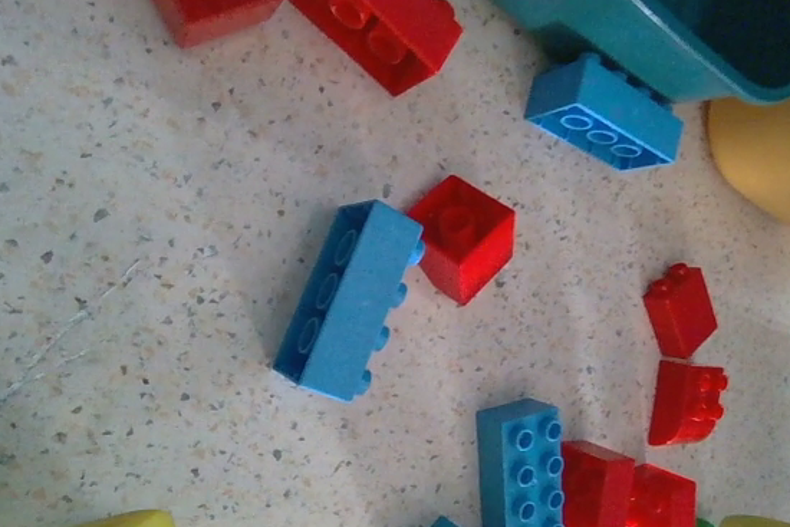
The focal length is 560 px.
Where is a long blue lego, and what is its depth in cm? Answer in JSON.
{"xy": [585, 104], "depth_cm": 21.6}
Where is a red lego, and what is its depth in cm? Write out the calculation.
Position in the image: (467, 226)
Opposite edges: (424, 198), (497, 271)
Apparent size = √((497 - 424)² + (271 - 198)²) = 103 px
True size ≈ 4.0 cm
Distance = focal length · true size / apparent size = 560 · 4.0 / 103 = 21.7 cm
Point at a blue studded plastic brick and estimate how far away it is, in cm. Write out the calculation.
Position in the image: (336, 329)
Opposite edges: (314, 391), (390, 206)
Apparent size = √((390 - 314)² + (391 - 206)²) = 200 px
True size ≈ 6.3 cm
Distance = focal length · true size / apparent size = 560 · 6.3 / 200 = 17.6 cm
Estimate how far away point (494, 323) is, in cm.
24.5
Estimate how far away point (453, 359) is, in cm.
23.6
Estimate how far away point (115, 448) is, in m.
0.174
